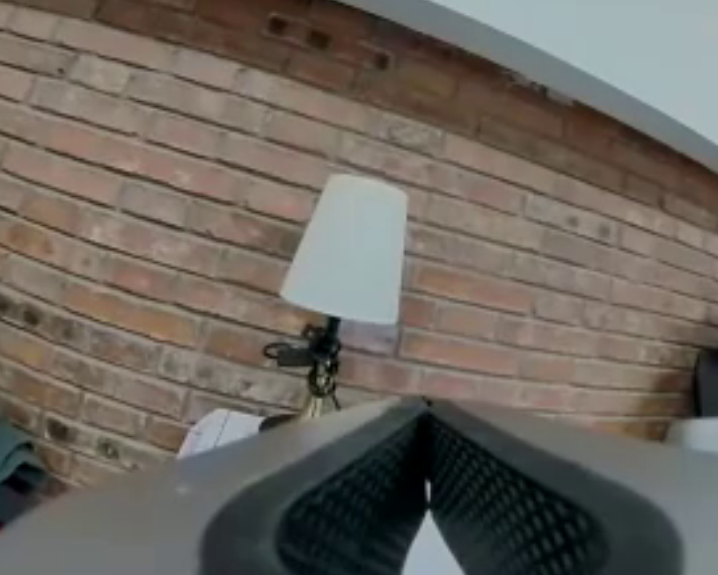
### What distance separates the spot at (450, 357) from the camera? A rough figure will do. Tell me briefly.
About 699 mm.

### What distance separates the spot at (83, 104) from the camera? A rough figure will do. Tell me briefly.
About 565 mm.

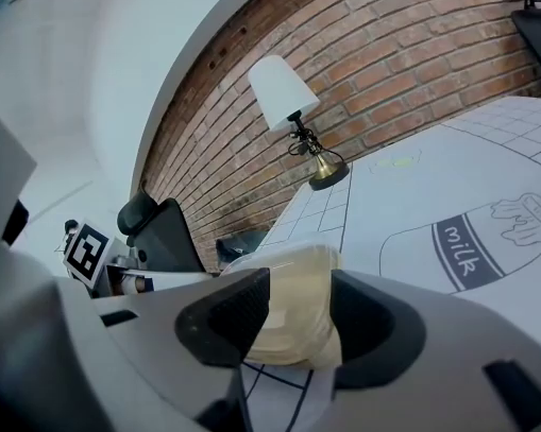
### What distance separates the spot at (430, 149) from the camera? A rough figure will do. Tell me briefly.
About 217 mm.

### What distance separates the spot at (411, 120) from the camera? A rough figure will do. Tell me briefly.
About 314 mm.

